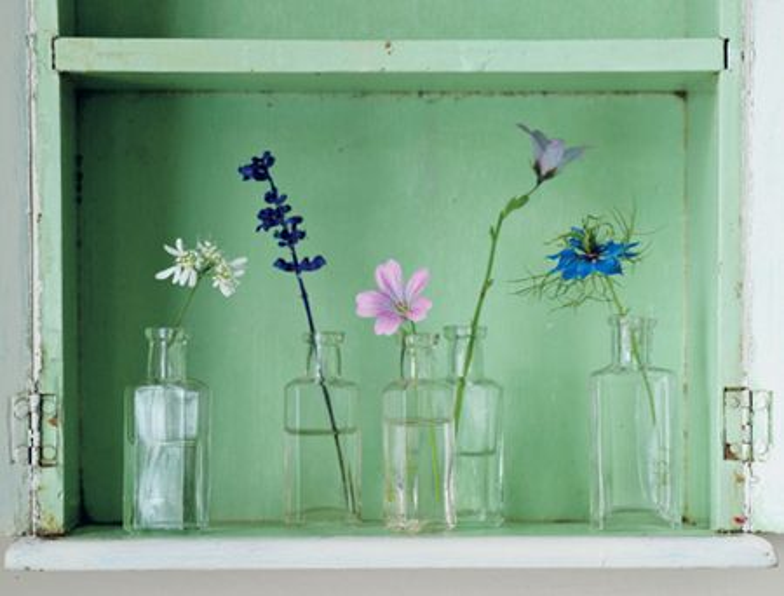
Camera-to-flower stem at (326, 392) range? Roughly 112.4 cm.
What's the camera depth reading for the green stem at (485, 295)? It's roughly 115.7 cm from the lens.
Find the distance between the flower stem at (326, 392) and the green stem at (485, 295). roughly 10.0 cm
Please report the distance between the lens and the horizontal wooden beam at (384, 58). The horizontal wooden beam at (384, 58) sits about 108.0 cm away.
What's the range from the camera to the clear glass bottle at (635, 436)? The clear glass bottle at (635, 436) sits about 111.6 cm away.
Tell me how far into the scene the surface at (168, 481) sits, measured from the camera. Somewhere near 110.5 cm.
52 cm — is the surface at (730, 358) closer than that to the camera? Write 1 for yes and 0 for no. 0
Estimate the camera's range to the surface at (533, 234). Estimated at 116.0 cm.
